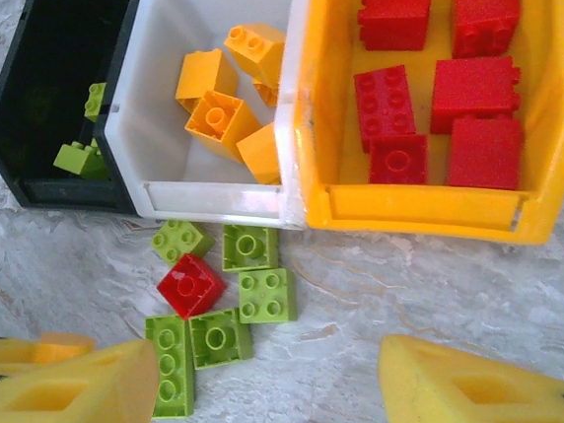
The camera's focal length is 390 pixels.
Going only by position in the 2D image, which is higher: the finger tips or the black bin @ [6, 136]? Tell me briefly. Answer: The black bin @ [6, 136] is higher in the 2D image.
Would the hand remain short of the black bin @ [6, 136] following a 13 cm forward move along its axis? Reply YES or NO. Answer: YES
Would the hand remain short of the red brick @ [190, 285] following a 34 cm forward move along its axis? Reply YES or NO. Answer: NO
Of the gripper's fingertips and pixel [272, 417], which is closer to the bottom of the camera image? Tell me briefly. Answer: Pixel [272, 417] is closer to the bottom edge than the gripper's fingertips.
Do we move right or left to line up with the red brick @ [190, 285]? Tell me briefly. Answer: Left for the red brick @ [190, 285].
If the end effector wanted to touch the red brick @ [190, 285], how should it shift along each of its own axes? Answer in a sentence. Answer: You'd move 4.8 cm to the left, 8.1 cm down and 13.9 cm forward.
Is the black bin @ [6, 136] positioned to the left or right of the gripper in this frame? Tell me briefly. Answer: Left, judging by the image.
